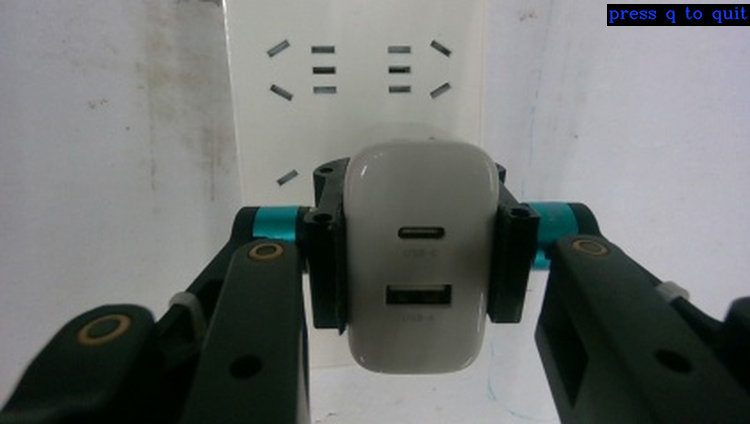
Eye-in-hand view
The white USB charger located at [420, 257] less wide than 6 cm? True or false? True.
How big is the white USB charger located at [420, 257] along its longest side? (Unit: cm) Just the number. 5.9
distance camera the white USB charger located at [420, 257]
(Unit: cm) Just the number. 9.1
